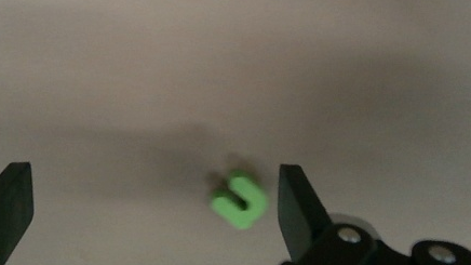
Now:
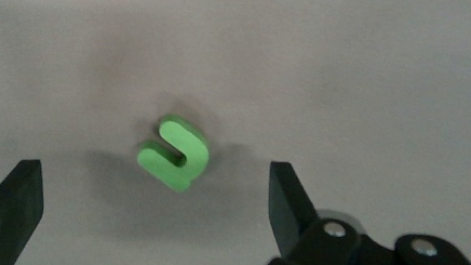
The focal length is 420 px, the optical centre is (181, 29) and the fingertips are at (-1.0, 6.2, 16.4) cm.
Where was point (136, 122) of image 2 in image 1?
[208, 174]
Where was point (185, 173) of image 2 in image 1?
[248, 215]
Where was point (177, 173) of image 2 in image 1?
[242, 215]
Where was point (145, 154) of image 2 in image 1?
[216, 201]
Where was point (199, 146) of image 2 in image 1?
[261, 195]
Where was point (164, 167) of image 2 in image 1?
[231, 211]
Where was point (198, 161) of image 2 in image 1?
[260, 206]
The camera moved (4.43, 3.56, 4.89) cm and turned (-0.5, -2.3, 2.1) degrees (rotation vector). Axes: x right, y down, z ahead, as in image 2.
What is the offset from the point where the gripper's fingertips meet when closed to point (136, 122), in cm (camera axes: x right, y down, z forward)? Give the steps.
Match in image 1: (208, 174)
Lens distortion: small
With the camera's turn undone = (208, 174) rotated by (0.5, 2.3, -2.1) degrees = (230, 169)
Shift in x = 230 - 136 = 94 px
Pixels from centre = 230 - 181 = 49 px
Depth = (focal length * move right - pixels from centre * move ahead) / shift = (420 * 4.43 - 49 * 4.89) / 94 = (1860.6 - 239.61) / 94 = 1620.99 / 94 = 17.2 cm
Right of the camera = (x - centre x) * depth / focal length = (136 - 181) * 17.2 / 420 = -1.8 cm
Down from the camera = (y - centre y) * depth / focal length = (122 - 29) * 17.2 / 420 = 3.8 cm
From the fingertips = (right, down, depth) - fingertips = (-1.8, 3.8, 17.2) - (-1.0, 6.2, 16.4) = (-0.8, -2.4, 0.8) cm
Between the fingers? no
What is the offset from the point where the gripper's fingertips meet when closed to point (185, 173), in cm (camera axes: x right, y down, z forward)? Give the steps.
Match in image 1: (248, 215)
Lens distortion: small
With the camera's turn undone = (248, 215) rotated by (0.5, 2.3, -2.1) degrees = (272, 209)
Shift in x = 272 - 185 = 87 px
Pixels from centre = 272 - 181 = 91 px
Depth = (focal length * move right - pixels from centre * move ahead) / shift = (420 * 4.43 - 91 * 4.89) / 87 = (1860.6 - 444.99) / 87 = 1415.61 / 87 = 16.3 cm
Right of the camera = (x - centre x) * depth / focal length = (185 - 181) * 16.3 / 420 = 0.2 cm
Down from the camera = (y - centre y) * depth / focal length = (173 - 29) * 16.3 / 420 = 5.6 cm
From the fingertips = (right, down, depth) - fingertips = (0.2, 5.6, 16.3) - (-1.0, 6.2, 16.4) = (1.2, -0.6, -0.1) cm
Between the fingers? yes
